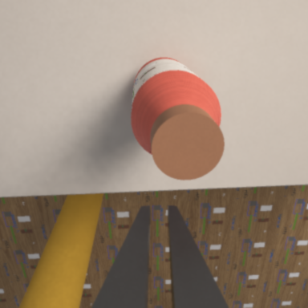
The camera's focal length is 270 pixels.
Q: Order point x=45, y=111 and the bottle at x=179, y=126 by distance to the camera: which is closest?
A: the bottle at x=179, y=126
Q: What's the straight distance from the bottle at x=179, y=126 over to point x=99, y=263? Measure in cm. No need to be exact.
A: ~115cm
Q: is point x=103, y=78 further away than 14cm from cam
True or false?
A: true
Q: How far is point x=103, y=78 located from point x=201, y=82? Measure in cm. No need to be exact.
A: ~11cm
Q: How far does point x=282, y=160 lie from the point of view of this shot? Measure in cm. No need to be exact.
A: ~26cm
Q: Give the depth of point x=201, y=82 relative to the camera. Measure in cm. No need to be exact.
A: ~14cm
